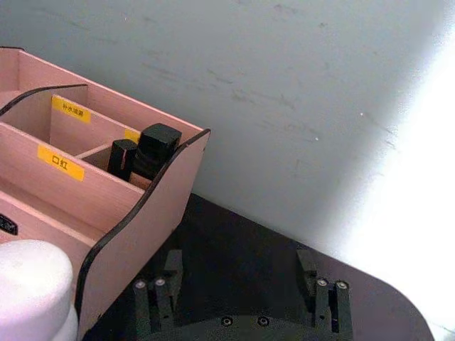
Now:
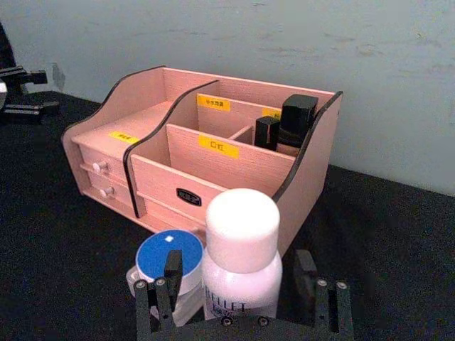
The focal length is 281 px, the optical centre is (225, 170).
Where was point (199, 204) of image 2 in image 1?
[14, 232]
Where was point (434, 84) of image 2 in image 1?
[287, 139]
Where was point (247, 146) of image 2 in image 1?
[94, 170]
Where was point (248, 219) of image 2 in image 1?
[14, 290]
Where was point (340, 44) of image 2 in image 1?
[220, 83]
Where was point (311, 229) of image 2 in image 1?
[158, 263]
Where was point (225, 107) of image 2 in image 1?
[84, 118]
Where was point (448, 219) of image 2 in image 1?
[282, 259]
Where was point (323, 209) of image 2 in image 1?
[176, 241]
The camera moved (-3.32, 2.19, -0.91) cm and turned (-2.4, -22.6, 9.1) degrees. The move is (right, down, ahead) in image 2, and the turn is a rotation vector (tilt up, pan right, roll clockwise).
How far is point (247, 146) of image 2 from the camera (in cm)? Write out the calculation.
Same point in image 1: (94, 170)
Lens distortion: small
Without the rotation = (94, 170) rotated by (2.4, 22.6, -9.1) degrees = (213, 169)
Disparity in x = 213 − 247 = -34 px
Pixels from centre = 213 − 225 = -12 px
Depth = (focal length × move right − pixels from centre × move ahead) / disparity = (281 × (-3.32) − (-12) × (-0.91)) / (-34) = (-932.92 − 10.92) / (-34) = -943.84 / (-34) = 27.8 cm
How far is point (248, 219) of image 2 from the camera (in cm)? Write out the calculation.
Same point in image 1: (14, 290)
Lens distortion: small
Without the rotation = (14, 290) rotated by (2.4, 22.6, -9.1) degrees = (171, 276)
Disparity in x = 171 − 248 = -77 px
Pixels from centre = 171 − 225 = -54 px
Depth = (focal length × move right − pixels from centre × move ahead) / disparity = (281 × (-3.32) − (-54) × (-0.91)) / (-77) = (-932.92 − 49.14) / (-77) = -982.06 / (-77) = 12.8 cm
